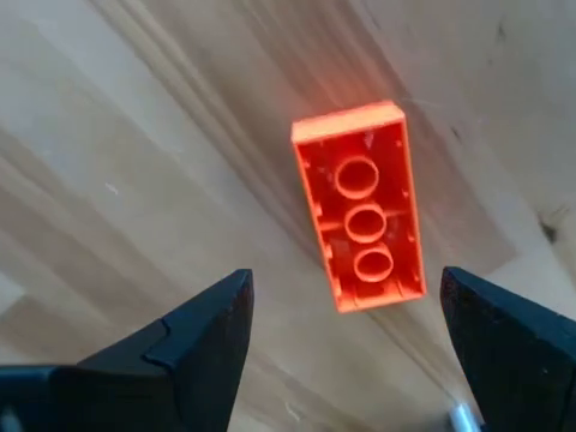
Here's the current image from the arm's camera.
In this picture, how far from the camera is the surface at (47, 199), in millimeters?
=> 149 mm
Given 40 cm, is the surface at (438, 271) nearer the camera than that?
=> Yes
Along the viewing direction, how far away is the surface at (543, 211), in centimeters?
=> 14.4 cm
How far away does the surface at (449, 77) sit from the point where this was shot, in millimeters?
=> 124 mm
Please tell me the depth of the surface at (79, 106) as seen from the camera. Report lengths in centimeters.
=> 13.3 cm
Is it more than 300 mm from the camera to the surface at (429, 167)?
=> No
